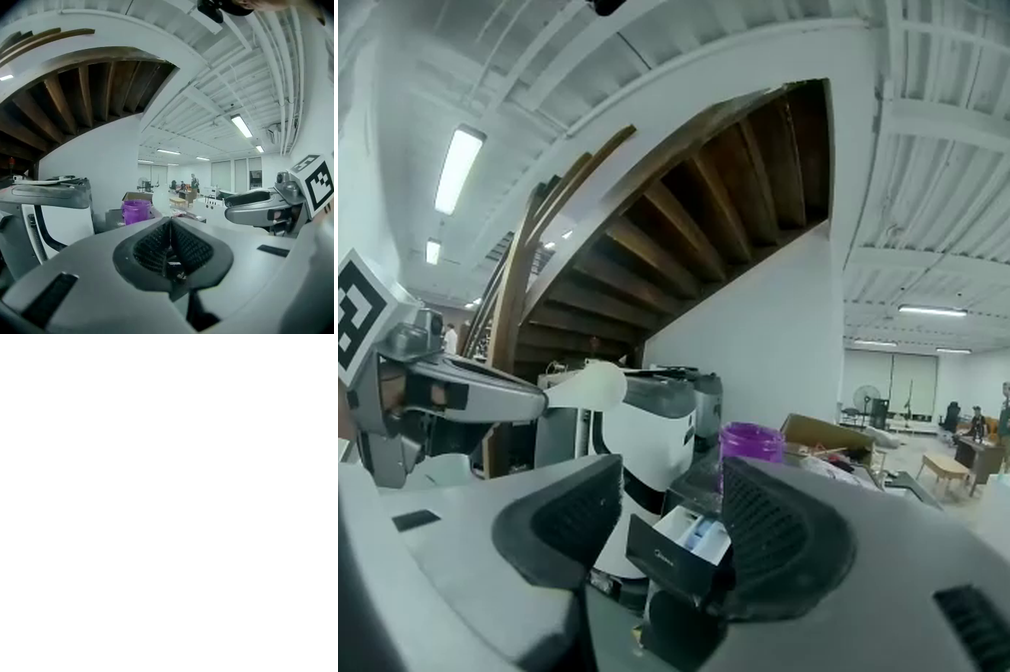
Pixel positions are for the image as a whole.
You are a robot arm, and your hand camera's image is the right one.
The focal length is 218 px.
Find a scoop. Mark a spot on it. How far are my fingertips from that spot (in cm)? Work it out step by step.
Where the fingertips would meet: pixel (651, 453), depth ≈ 10.7 cm
Scoop: pixel (585, 382), depth ≈ 19.5 cm
Forward = object depth - fingertip depth = 19.5 - 10.7 = 8.8 cm
Right of the fingertips ≈ -6.7 cm
Down from the fingertips ≈ -2.4 cm
Total distance = √(forward² + right² + down²) = √(8.8² + (-6.7)² + (-2.4)²) = 11.3 cm
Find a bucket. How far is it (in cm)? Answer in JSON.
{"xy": [750, 442], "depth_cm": 46.1}
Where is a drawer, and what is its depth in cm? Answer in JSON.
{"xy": [689, 542], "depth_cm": 39.3}
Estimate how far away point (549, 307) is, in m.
1.487
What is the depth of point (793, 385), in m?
1.621
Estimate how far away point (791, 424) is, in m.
1.183
